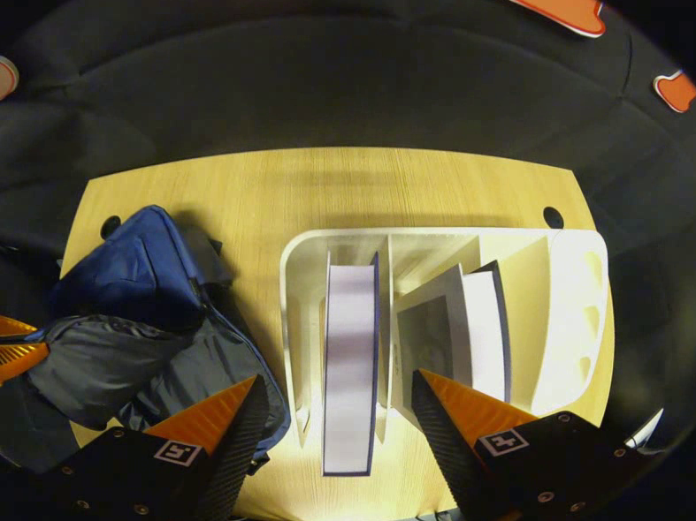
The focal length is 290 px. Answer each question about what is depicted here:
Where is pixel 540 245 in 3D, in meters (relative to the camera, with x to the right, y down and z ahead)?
(0.206, -0.018, 0.251)

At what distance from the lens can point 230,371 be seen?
283 mm

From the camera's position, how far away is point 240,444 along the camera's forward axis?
0.278ft

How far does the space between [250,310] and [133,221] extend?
198mm

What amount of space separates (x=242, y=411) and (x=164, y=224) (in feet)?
0.792

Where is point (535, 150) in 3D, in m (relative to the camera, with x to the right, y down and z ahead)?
(0.359, -0.233, 0.412)

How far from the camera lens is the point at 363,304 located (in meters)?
0.176

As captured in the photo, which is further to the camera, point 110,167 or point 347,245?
point 110,167

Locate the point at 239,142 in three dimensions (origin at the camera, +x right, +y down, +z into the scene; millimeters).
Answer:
(-174, -220, 403)

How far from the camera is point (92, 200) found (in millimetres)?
378

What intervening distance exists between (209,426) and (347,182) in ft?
1.324

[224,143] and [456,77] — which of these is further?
[224,143]

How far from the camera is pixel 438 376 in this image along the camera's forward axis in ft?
0.442

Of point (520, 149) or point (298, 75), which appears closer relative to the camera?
point (298, 75)

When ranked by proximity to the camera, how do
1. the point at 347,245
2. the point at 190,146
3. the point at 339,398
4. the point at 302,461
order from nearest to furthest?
the point at 339,398, the point at 347,245, the point at 302,461, the point at 190,146

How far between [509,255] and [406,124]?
0.256 metres

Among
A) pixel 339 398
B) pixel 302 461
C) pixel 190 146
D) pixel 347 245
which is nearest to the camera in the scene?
pixel 339 398

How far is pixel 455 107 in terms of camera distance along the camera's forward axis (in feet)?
1.047

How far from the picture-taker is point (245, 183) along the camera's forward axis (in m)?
0.417

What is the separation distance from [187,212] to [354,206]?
0.262 metres

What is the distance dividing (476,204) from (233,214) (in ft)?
1.257

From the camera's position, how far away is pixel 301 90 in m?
0.287

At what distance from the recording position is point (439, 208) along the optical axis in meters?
0.415
